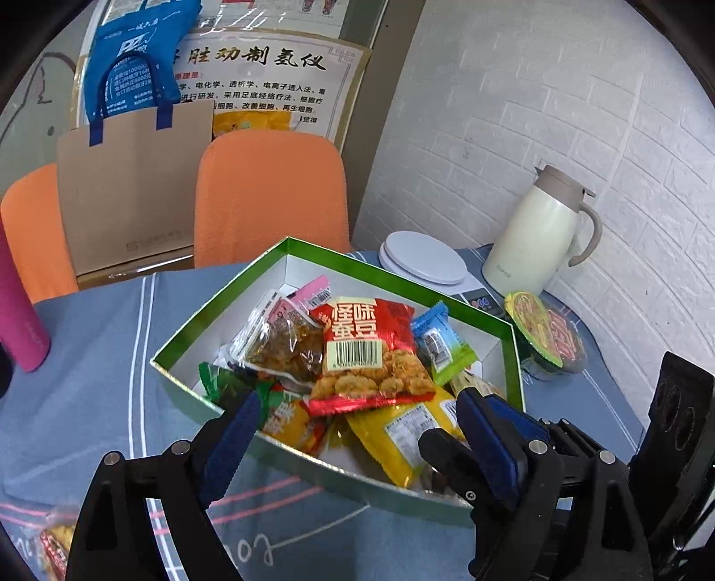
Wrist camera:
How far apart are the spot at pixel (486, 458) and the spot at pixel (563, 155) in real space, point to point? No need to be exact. around 60 cm
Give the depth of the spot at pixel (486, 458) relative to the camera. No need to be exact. around 8 cm
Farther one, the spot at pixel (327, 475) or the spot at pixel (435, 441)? the spot at pixel (327, 475)
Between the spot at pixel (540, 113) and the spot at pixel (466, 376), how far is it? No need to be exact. around 59 cm
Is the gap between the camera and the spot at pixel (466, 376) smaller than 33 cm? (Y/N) Y
